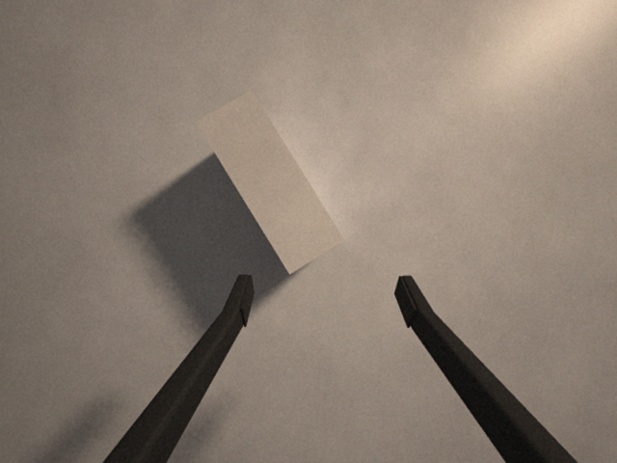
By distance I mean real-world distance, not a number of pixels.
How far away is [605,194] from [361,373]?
0.268 m

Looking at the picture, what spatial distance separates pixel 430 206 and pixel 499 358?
0.140 m

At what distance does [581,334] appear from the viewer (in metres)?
0.215

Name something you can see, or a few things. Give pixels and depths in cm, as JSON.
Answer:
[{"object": "block", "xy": [270, 181], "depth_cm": 16.1}]

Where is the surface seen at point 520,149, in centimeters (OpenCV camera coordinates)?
(18.7, -7.2, 22.1)

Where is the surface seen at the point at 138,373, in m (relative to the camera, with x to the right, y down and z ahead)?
(-0.134, 0.112, 0.196)

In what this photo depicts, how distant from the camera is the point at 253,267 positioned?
0.205 meters

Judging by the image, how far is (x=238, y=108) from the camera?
6.41 inches

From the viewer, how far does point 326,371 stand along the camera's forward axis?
8.01 inches

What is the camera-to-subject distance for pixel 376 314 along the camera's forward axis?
0.208 m

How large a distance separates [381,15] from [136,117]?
0.228 metres

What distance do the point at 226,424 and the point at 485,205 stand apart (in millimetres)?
281

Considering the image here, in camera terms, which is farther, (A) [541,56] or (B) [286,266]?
(A) [541,56]

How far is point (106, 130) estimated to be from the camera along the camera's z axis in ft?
0.671

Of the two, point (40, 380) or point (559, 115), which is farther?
point (559, 115)

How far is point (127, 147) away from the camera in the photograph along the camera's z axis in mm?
205

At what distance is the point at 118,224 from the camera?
201mm

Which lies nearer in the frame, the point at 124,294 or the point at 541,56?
the point at 124,294
